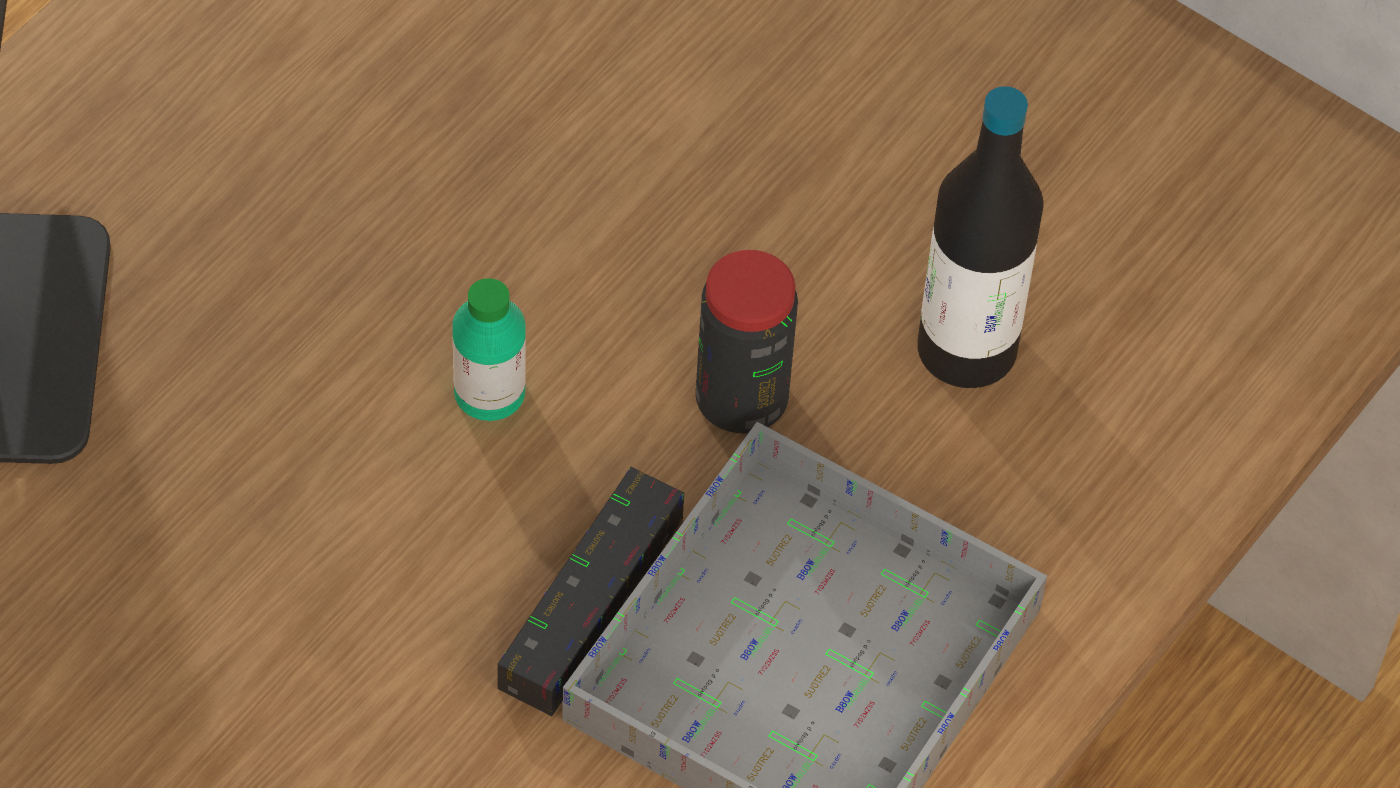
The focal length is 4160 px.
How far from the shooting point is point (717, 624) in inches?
117.88

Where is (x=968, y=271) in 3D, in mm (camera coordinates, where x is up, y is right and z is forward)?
(88, 193, 2995)

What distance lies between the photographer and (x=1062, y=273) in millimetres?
3179

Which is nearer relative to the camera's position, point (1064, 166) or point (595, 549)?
point (595, 549)

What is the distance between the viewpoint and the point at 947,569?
3026 millimetres

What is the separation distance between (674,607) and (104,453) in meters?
0.44

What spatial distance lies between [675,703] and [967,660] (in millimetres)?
213

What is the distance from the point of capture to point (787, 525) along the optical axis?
9.981 feet

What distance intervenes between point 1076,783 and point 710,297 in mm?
1006

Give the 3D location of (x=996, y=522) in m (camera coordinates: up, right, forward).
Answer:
(-0.094, 0.217, 3.054)

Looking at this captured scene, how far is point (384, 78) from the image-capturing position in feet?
10.69

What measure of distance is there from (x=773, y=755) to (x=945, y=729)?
0.413ft

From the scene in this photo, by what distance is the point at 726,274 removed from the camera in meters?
2.99

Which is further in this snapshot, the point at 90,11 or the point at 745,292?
the point at 90,11

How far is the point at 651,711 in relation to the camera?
2.95 m

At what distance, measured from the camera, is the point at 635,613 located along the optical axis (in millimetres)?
2966
